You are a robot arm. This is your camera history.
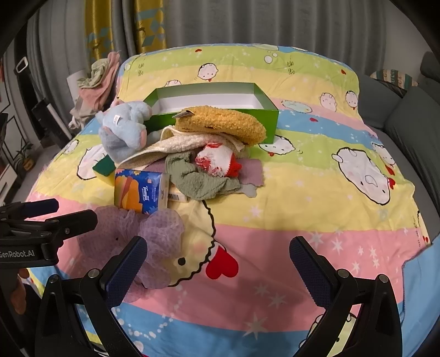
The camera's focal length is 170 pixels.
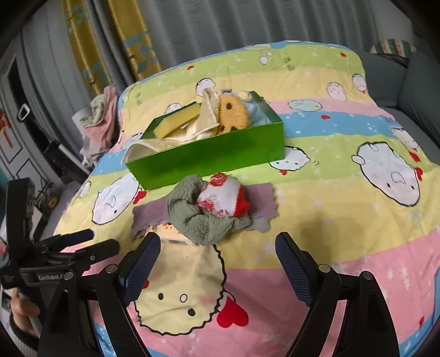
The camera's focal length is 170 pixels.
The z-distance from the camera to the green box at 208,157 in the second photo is twenty-six centimetres.
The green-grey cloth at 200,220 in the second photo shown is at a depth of eighteen centimetres.
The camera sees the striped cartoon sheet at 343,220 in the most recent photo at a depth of sixteen centimetres.
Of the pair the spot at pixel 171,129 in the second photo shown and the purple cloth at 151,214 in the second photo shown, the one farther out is the spot at pixel 171,129 in the second photo shown.
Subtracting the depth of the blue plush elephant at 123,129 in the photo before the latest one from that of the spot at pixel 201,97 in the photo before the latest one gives twenty-four centimetres.
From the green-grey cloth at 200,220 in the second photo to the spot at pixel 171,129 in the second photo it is nineteen centimetres.
